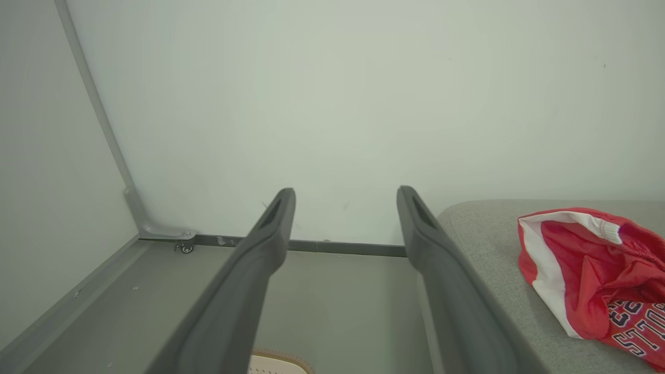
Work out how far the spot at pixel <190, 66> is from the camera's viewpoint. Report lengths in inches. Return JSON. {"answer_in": 27}
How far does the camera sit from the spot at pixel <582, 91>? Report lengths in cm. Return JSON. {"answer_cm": 55}
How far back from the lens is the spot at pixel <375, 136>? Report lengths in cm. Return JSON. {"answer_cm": 69}
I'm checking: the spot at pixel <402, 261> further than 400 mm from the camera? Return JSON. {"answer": true}
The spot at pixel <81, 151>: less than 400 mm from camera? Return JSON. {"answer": false}
